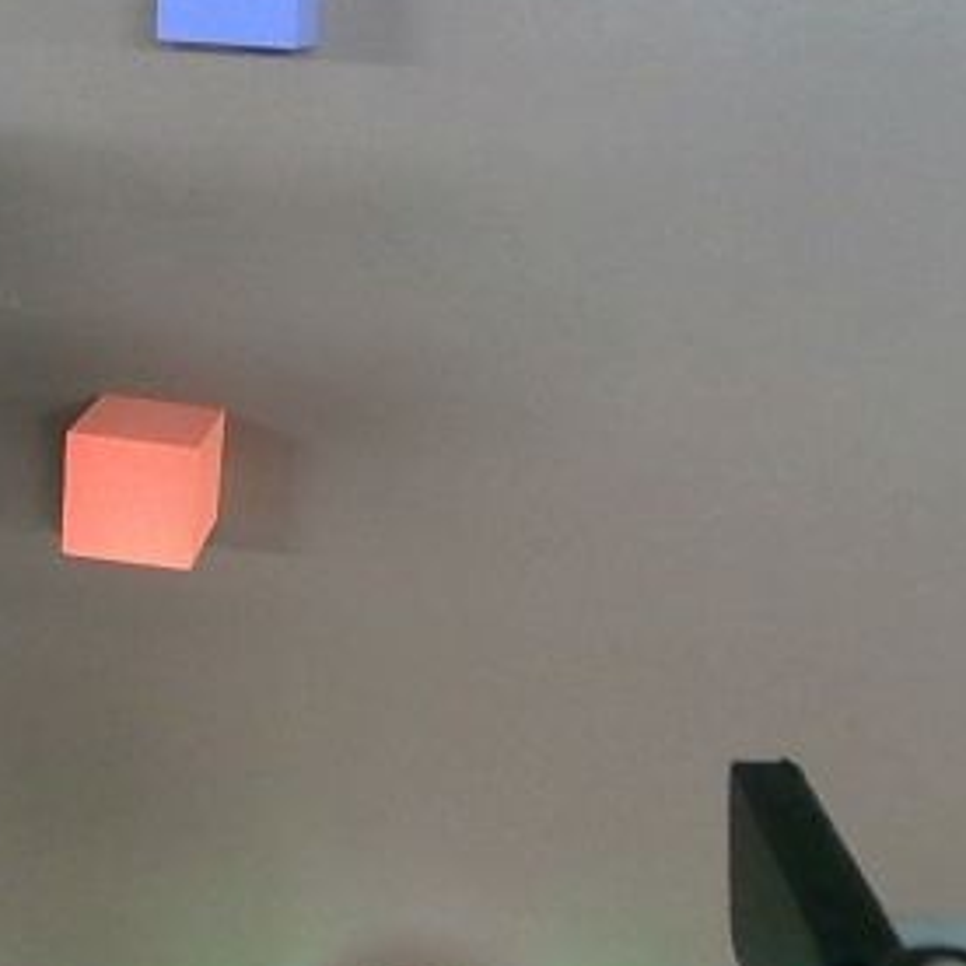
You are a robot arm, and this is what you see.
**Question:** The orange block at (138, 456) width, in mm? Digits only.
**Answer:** 69

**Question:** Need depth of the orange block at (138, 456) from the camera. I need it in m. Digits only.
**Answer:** 0.621

